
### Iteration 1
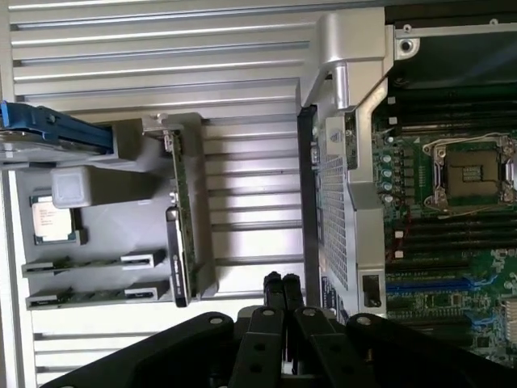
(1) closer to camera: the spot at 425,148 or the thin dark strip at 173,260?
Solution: the thin dark strip at 173,260

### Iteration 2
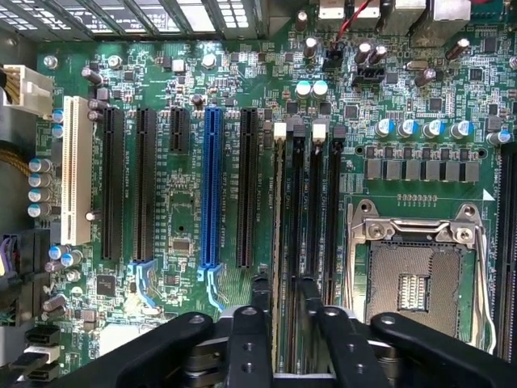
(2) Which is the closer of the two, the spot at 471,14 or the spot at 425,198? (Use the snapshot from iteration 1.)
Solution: the spot at 471,14

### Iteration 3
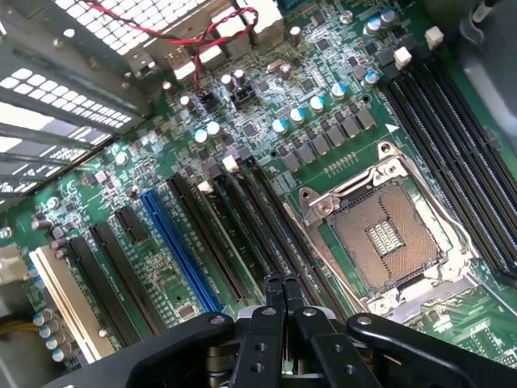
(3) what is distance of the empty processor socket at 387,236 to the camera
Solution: about 19.6 centimeters
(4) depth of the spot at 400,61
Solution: about 17.6 centimeters
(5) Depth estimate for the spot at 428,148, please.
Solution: about 18.9 centimeters
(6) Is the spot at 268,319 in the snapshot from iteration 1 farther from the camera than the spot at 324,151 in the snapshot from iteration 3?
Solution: no
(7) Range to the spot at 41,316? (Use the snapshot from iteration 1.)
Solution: about 36.8 centimeters
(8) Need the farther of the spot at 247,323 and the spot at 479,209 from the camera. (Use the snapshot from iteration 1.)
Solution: the spot at 479,209
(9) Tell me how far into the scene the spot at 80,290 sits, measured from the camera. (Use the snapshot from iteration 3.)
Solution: about 21.7 centimeters
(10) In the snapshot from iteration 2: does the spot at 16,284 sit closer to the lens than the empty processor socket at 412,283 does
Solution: yes
